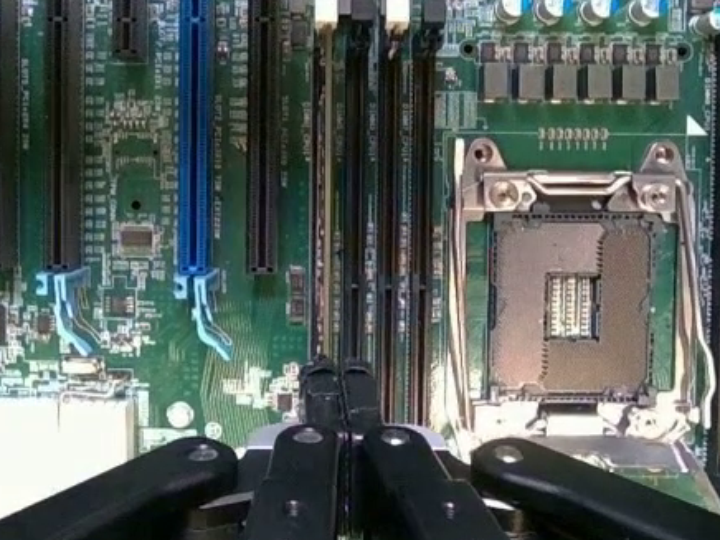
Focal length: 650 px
1. How wide is the empty CPU socket at (570, 296) where the fingers would close on it?
a. 7.0 centimetres
b. 4.7 centimetres
b.
2. For this image, determine the depth of the empty CPU socket at (570, 296).
a. 4.7 centimetres
b. 19.9 centimetres
c. 9.6 centimetres
d. 2.3 centimetres
b.
